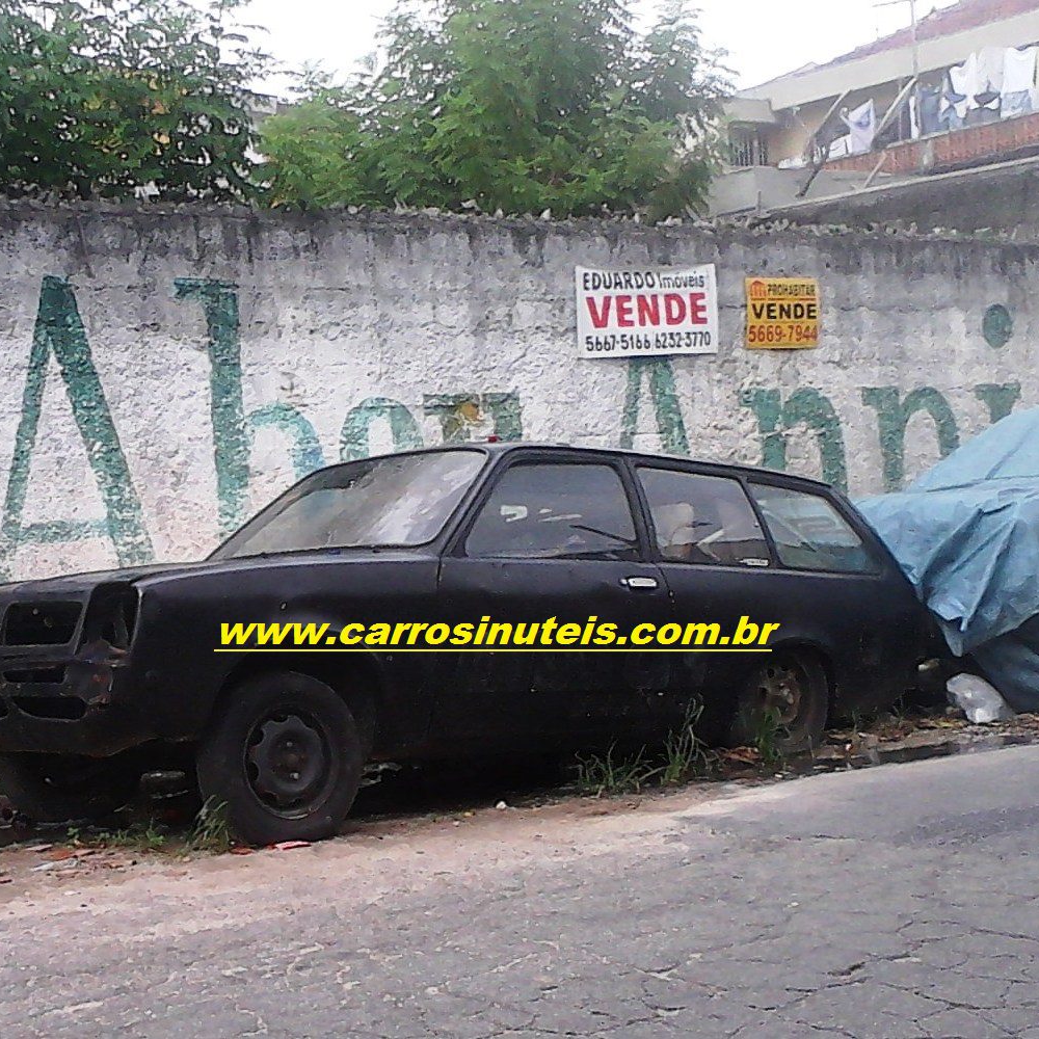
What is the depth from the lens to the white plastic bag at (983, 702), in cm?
852.3
